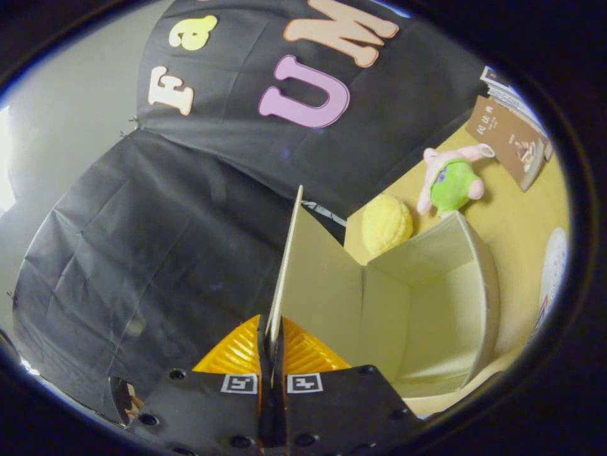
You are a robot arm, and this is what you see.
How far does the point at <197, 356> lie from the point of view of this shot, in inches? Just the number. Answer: 20.4
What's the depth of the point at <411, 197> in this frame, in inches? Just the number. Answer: 24.0
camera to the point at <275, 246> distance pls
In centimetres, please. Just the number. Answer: 84.7
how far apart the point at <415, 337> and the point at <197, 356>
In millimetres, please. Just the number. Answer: 674
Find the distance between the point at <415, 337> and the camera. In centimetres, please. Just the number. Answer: 31.0
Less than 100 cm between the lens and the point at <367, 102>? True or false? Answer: true
